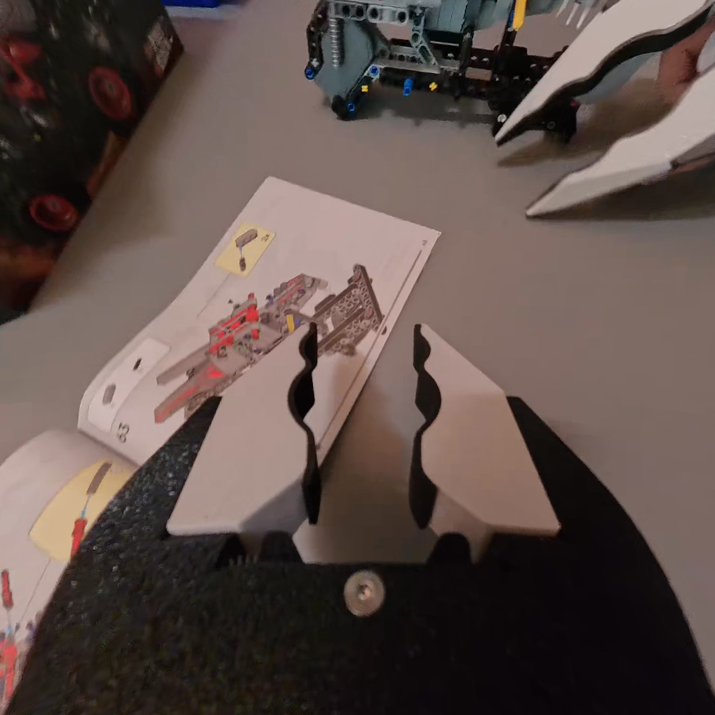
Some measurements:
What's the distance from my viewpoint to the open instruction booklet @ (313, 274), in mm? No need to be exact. 205 mm
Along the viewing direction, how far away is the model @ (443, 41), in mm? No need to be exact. 217 mm
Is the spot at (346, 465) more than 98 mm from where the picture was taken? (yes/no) yes
